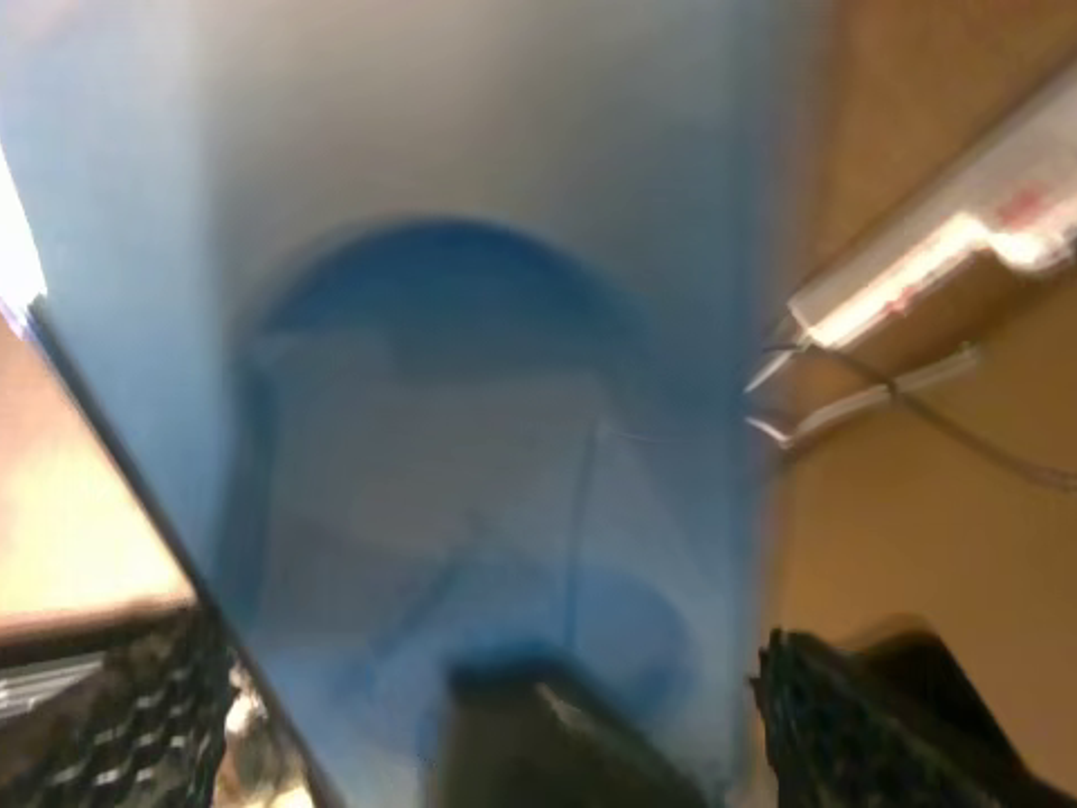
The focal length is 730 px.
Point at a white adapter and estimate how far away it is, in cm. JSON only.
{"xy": [1015, 200], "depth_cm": 36.4}
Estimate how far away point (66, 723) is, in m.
0.072
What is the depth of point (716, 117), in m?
0.268
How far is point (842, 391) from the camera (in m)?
0.658
